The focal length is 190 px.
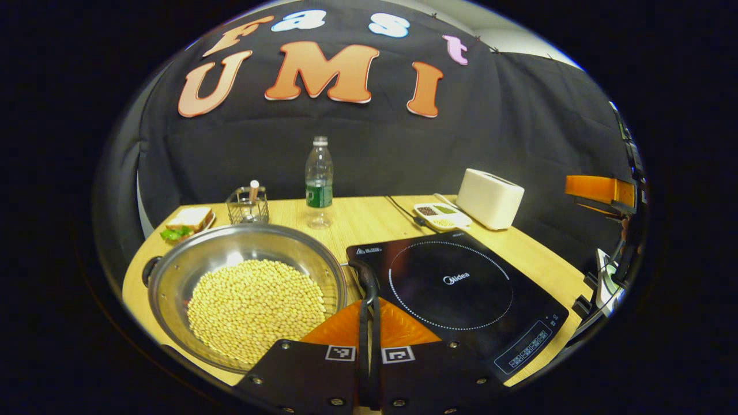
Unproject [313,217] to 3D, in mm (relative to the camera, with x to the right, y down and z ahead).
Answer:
(-130, 15, 420)

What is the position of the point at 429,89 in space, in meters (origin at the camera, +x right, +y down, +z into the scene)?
(0.259, -0.588, 0.590)

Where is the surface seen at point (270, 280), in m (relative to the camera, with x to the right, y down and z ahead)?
(-0.145, 0.115, 0.227)

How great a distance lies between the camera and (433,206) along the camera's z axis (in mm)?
579

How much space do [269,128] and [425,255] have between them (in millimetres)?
639

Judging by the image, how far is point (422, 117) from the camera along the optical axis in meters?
0.655

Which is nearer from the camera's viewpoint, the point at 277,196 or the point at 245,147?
the point at 245,147

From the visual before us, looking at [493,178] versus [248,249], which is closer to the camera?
[248,249]

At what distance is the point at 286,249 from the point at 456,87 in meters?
0.976

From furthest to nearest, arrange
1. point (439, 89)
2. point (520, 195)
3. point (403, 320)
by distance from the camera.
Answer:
point (439, 89), point (520, 195), point (403, 320)

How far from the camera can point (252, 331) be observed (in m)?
0.139

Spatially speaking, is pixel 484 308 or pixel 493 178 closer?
pixel 484 308

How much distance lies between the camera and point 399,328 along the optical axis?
0.090 m

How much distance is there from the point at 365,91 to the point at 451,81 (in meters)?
0.444

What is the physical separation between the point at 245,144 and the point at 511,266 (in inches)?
33.00

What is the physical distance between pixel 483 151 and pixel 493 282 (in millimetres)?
902

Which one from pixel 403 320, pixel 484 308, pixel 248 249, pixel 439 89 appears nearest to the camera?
pixel 403 320

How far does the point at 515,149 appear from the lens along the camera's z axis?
760mm

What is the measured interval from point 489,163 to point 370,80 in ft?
2.699

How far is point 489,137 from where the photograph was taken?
785 millimetres

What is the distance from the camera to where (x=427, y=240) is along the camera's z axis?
326 mm

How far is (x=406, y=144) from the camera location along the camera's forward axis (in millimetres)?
700

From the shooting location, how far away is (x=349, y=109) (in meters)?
0.564
